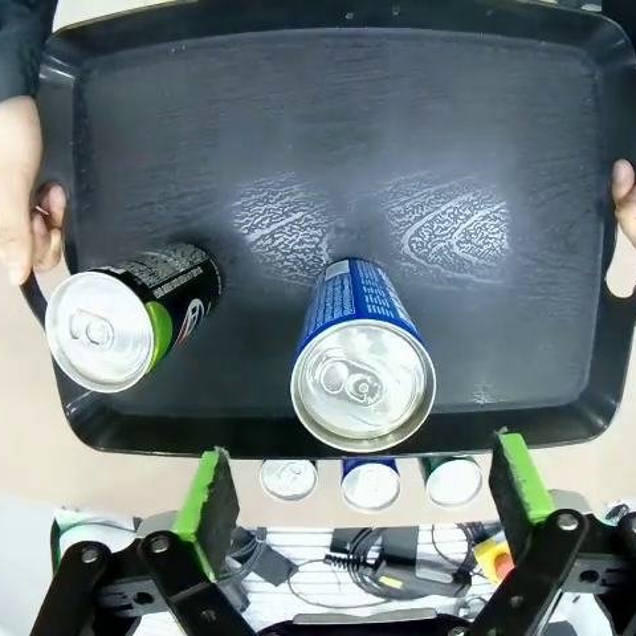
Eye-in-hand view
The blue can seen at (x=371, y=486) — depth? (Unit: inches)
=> 15.5 inches
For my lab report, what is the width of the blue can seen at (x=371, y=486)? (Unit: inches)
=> 2.0 inches
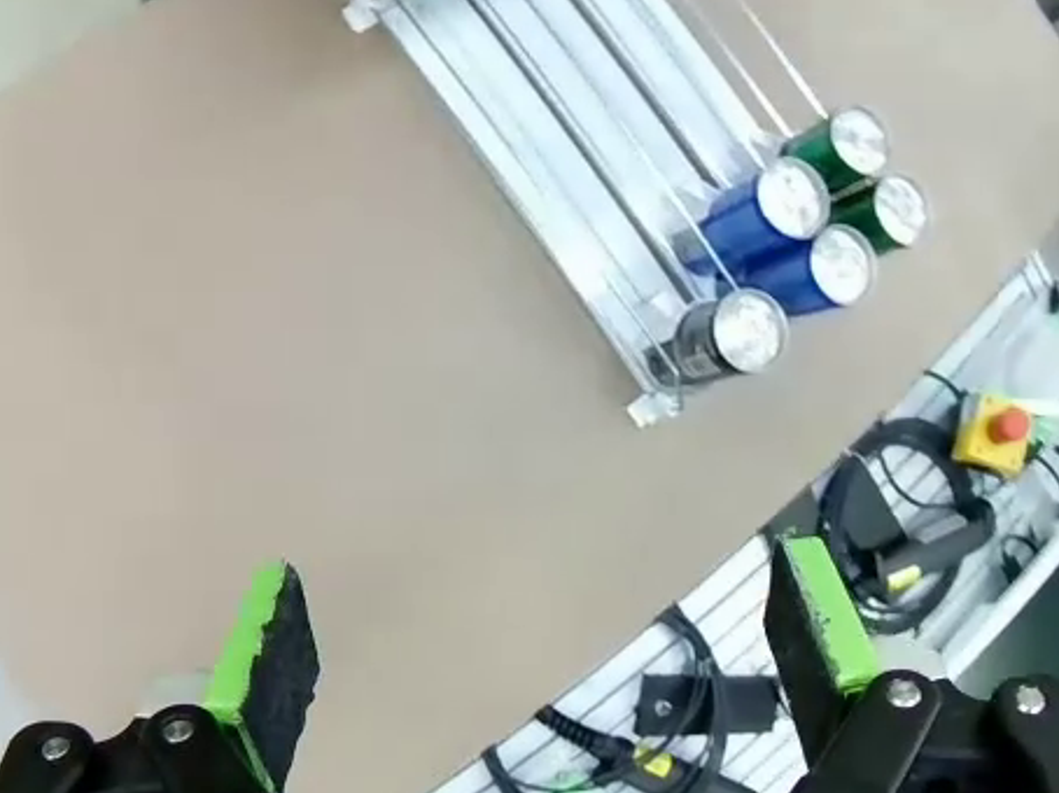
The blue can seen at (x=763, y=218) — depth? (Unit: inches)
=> 19.6 inches
